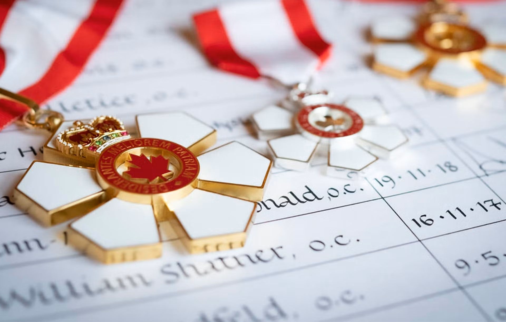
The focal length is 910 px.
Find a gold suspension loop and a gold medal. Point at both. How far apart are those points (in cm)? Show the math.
Gold suspension loop: at (42, 119), depth ≈ 23.4 cm
Gold medal: at (144, 185), depth ≈ 19.9 cm
Difference in the image plane ≈ 3.4 cm
Depth difference = 23.4 − 19.9 = 3.5 cm
Total distance = √(difference in the image plane² + depth difference²) = √(3.4² + 3.5²) = 4.9 cm
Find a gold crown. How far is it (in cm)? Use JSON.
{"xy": [91, 137], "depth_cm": 21.2}
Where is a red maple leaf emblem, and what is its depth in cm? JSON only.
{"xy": [149, 168], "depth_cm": 20.5}
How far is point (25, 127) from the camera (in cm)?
23.0
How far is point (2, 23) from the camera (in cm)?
25.8
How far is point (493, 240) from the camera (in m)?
0.207
